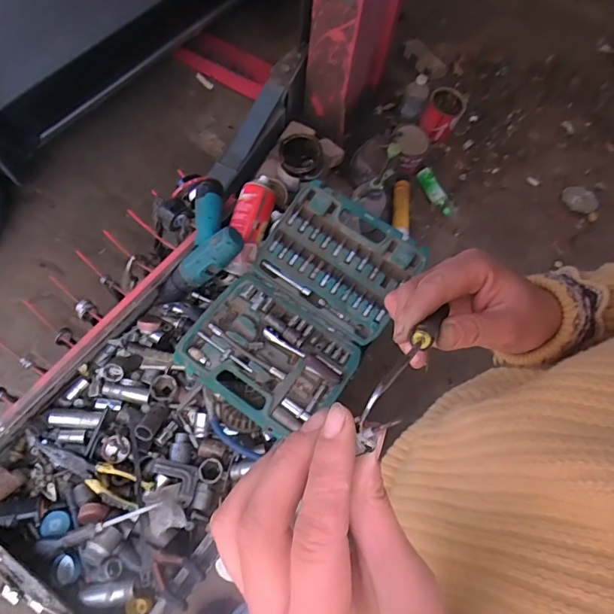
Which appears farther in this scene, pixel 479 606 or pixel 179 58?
pixel 179 58

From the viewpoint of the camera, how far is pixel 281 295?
0.755 metres

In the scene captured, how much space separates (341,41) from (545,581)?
151.4 centimetres

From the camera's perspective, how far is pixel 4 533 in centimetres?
62.6

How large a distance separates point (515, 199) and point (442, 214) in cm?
34.7

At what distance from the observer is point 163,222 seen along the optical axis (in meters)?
0.861

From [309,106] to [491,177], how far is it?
2.740ft

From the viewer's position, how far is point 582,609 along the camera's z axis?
19.3 centimetres

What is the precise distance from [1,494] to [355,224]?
0.682 meters

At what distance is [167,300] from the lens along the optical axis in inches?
30.97

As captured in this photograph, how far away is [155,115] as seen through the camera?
174.0 centimetres

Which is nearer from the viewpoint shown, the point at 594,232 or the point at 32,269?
the point at 32,269

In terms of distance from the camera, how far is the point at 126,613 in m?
0.600

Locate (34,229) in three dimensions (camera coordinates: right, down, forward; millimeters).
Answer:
(-946, -270, 1563)

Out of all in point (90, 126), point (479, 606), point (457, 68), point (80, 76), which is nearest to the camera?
point (479, 606)

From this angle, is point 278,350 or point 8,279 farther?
point 8,279

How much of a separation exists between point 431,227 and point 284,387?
1252mm

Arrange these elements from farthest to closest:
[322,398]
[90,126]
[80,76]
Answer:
[90,126] > [80,76] > [322,398]

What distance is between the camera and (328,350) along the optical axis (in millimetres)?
728

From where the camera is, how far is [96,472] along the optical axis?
2.164ft

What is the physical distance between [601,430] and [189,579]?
1.816ft

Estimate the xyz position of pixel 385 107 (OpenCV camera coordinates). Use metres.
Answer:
(0.318, -0.804, 1.821)

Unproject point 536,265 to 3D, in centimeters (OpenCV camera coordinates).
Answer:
(90.0, -16.4, 177.0)
